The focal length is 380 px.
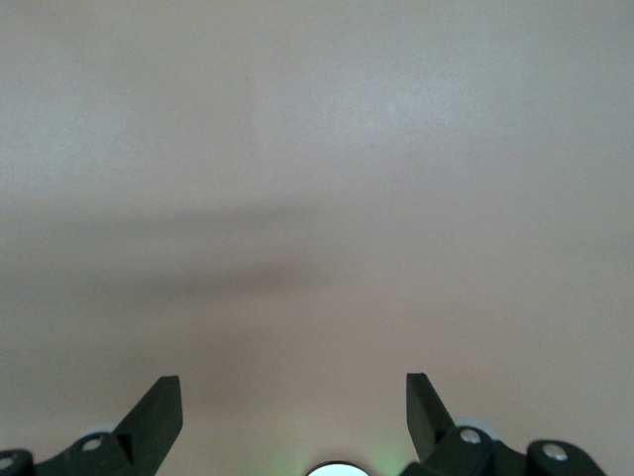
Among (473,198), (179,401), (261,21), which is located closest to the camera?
(179,401)

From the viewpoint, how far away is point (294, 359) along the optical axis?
2.165ft

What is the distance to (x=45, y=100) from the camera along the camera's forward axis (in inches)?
22.46

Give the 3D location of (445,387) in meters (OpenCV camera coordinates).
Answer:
(0.219, 0.258, 0.666)

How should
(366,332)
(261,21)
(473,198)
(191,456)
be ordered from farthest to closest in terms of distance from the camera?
(191,456) → (366,332) → (473,198) → (261,21)

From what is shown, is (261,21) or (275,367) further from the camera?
(275,367)

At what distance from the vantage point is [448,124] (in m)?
0.565

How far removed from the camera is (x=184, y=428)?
692mm

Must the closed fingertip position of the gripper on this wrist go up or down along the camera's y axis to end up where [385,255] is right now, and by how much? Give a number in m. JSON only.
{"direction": "up", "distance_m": 0.034}

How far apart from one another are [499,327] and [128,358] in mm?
639

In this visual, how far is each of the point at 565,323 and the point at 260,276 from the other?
512 mm

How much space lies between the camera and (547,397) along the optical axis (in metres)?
0.664

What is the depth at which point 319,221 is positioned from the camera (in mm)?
605

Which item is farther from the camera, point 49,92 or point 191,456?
point 191,456

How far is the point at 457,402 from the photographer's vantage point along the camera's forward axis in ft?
2.204

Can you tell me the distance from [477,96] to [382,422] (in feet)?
1.853

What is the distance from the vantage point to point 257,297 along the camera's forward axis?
25.08 inches

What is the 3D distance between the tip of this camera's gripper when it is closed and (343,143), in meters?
0.462

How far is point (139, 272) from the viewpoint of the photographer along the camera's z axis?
0.632m

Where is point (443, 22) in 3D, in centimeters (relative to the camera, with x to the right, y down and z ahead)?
(17.3, -30.3, 53.1)

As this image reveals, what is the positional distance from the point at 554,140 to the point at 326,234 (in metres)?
0.368

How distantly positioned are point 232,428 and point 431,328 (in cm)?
40.0

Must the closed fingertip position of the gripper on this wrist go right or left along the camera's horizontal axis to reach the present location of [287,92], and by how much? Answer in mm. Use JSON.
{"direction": "left", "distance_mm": 36}

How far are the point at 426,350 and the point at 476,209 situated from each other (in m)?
0.250

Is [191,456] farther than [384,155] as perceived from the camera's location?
Yes

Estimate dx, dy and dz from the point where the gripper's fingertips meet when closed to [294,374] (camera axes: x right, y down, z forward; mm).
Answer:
(-32, 175, 502)

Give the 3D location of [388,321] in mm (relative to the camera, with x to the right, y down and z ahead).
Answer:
(116, 137, 641)
